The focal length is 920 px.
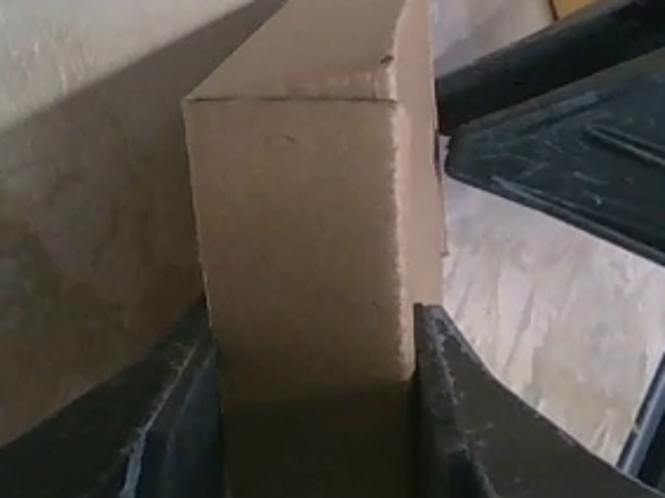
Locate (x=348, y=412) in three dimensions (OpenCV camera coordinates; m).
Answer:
(0.002, 0.021, 0.119)

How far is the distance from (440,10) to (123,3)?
127 millimetres

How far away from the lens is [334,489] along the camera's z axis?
0.124 metres

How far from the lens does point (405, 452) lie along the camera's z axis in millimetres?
119

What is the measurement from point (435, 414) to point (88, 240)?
0.352ft

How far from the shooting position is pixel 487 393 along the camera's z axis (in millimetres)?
102

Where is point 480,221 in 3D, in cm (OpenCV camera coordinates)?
(5.0, -0.9, 31.1)

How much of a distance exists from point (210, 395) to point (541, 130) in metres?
0.141

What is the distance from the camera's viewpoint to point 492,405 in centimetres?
9.8

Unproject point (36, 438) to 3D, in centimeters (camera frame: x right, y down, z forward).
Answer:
(-2.9, 1.8, 9.2)

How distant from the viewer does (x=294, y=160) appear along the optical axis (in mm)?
107

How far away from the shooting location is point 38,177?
0.176m

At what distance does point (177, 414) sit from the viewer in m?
0.098

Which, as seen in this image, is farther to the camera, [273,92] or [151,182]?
[151,182]

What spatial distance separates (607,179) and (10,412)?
0.477ft

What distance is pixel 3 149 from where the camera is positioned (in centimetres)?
17.0

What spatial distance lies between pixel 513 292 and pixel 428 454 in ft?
0.824

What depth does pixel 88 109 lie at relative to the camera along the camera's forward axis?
0.604 ft

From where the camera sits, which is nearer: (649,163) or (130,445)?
(130,445)

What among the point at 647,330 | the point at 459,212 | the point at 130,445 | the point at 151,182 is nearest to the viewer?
the point at 130,445

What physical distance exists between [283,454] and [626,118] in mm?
137

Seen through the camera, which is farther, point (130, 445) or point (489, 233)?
point (489, 233)

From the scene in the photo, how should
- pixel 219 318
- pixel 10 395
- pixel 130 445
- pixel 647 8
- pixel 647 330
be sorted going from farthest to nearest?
pixel 647 330 > pixel 647 8 > pixel 10 395 > pixel 219 318 > pixel 130 445
